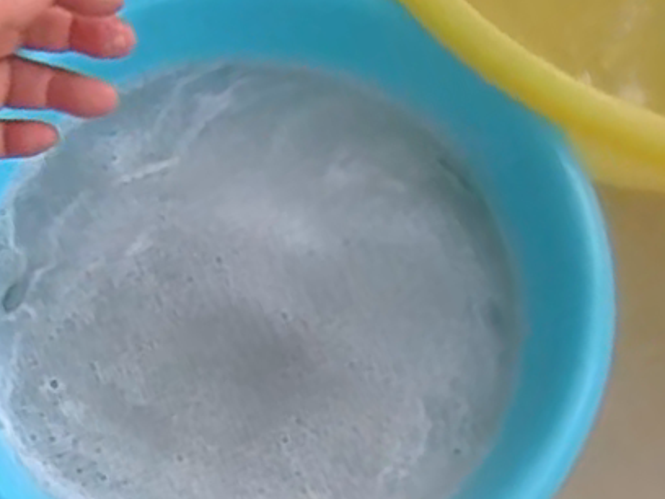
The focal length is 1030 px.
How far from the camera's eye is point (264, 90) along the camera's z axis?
0.645 meters

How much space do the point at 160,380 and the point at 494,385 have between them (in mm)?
188

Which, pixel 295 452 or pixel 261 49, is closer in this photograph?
pixel 295 452

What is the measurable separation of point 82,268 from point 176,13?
0.162 meters

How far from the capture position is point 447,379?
58.9 cm

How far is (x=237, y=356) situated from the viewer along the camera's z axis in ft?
1.902

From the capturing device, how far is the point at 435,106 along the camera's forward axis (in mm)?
635

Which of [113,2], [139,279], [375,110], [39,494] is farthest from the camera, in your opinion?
[375,110]

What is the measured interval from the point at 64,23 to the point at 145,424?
248 millimetres

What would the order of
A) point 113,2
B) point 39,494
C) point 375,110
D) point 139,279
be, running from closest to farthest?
point 113,2, point 39,494, point 139,279, point 375,110

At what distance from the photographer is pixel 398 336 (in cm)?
59.8

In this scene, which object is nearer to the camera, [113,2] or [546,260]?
[113,2]

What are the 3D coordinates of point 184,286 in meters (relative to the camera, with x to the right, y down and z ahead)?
(-0.086, 0.021, 0.587)

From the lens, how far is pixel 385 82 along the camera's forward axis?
637 millimetres

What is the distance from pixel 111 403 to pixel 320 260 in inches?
5.82

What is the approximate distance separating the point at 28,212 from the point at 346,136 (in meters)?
0.197

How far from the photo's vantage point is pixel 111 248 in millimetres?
590

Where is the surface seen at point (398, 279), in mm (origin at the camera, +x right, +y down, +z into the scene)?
(38, 18, 611)

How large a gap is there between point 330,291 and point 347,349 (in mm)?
37

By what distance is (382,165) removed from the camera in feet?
2.089

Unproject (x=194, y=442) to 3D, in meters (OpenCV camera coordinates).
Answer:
(-0.076, 0.107, 0.556)

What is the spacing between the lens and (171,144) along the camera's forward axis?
0.623m

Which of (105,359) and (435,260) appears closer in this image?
(105,359)
